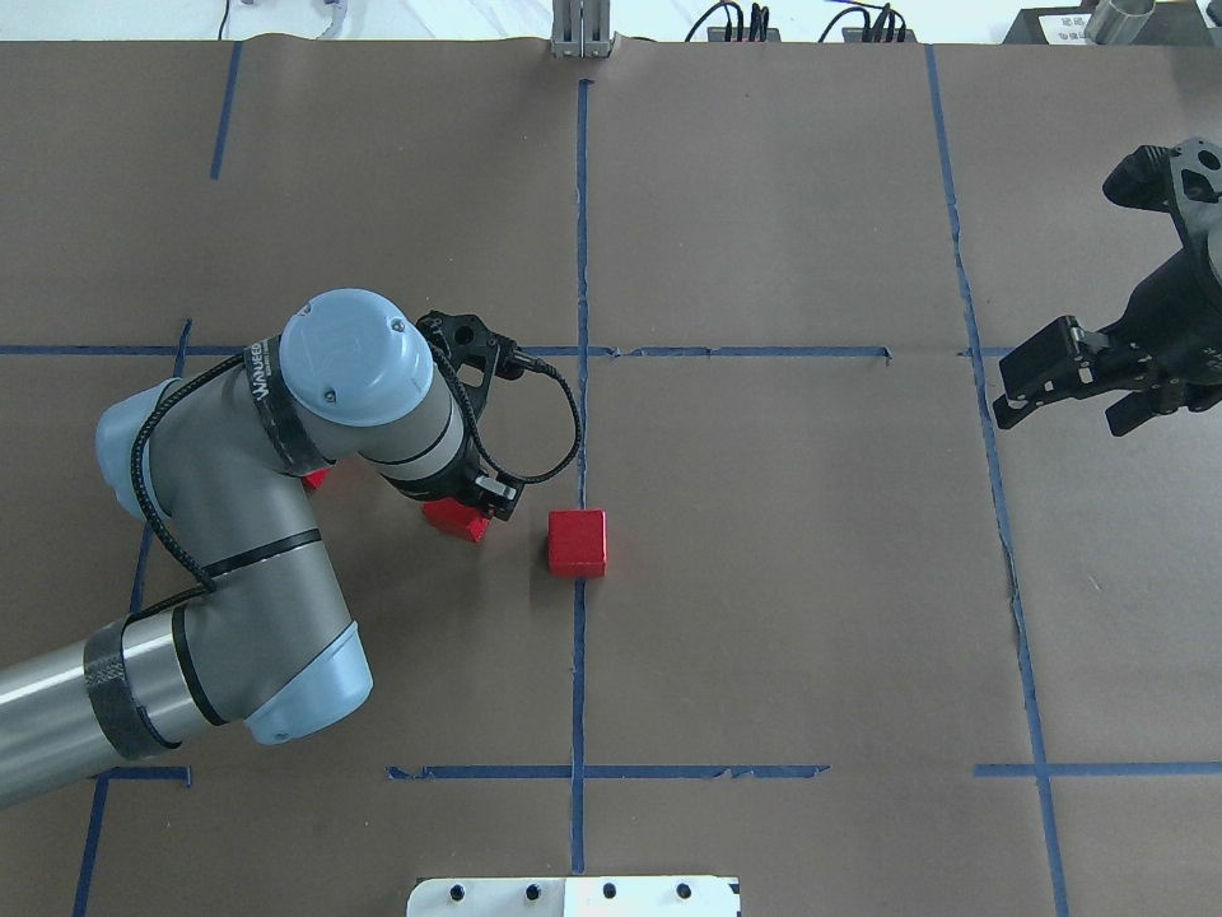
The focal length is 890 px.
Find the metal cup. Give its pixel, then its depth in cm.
(1114, 22), 107.6 cm
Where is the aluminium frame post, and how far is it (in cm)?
(581, 28), 99.0 cm
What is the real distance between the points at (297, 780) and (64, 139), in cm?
74.5
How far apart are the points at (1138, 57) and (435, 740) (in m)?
1.08
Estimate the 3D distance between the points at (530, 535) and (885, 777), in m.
0.37
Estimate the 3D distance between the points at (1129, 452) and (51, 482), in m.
1.03
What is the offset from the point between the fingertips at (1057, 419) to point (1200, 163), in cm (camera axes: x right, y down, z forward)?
2.1, -14.1, -12.0
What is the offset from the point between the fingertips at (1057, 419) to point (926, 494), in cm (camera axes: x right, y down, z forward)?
-1.3, 6.2, 21.9
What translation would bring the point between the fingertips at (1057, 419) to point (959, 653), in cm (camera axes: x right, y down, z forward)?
-0.3, 20.2, 16.5
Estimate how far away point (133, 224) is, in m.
0.94
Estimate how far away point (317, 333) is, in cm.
49.2
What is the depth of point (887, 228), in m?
0.95
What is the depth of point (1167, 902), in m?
0.73
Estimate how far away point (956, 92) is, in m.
1.02
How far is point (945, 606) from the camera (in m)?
0.81
